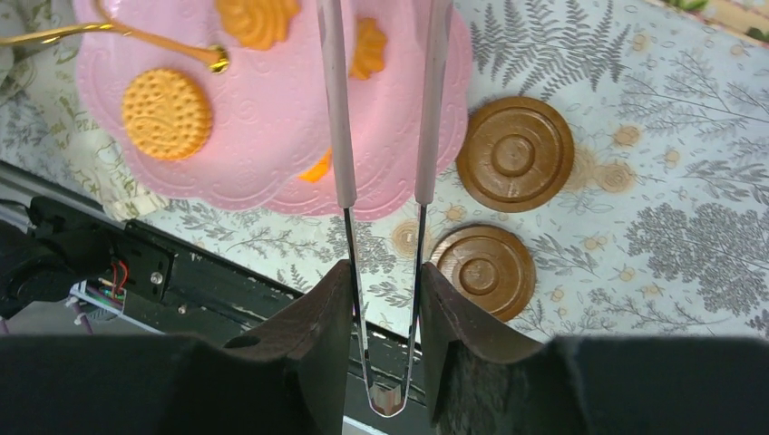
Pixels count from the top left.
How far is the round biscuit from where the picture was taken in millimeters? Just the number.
203
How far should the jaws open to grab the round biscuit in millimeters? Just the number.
49
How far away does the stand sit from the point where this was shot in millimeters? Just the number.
206
